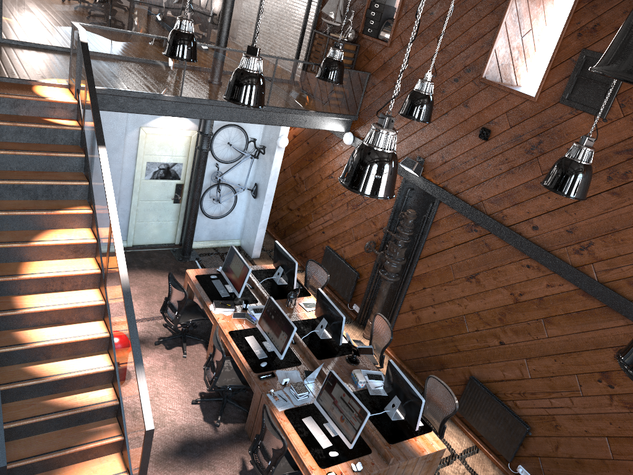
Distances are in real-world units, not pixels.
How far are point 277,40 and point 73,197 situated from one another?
211 inches

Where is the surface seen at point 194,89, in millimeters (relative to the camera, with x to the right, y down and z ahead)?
(-1695, -2055, 7609)

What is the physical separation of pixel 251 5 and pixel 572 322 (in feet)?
23.3

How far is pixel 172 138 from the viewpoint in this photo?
942 cm

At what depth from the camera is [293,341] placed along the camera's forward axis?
7.29 m

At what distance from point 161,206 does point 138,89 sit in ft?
10.1

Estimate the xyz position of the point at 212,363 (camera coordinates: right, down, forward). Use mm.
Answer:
(-1276, 1541, 6716)

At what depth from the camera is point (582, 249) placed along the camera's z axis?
6.25 m

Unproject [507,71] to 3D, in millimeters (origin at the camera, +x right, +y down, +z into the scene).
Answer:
(2591, -2255, 7449)

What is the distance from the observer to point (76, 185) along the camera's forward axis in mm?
6064

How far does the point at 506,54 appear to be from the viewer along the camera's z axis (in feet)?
23.9

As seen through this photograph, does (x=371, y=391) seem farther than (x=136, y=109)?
No

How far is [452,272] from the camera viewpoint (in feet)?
25.7

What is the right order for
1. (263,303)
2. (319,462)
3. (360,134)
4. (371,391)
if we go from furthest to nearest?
(360,134) > (263,303) > (371,391) > (319,462)

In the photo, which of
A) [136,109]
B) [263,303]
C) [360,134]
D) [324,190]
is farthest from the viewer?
[324,190]

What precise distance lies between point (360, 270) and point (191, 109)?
152 inches

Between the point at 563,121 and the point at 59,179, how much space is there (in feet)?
18.8

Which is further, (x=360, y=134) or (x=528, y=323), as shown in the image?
(x=360, y=134)

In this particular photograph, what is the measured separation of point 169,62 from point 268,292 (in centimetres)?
354

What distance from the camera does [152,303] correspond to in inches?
337

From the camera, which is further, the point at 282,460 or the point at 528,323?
the point at 528,323

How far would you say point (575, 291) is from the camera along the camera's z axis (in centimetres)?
635

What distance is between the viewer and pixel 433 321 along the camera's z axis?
8.18 meters
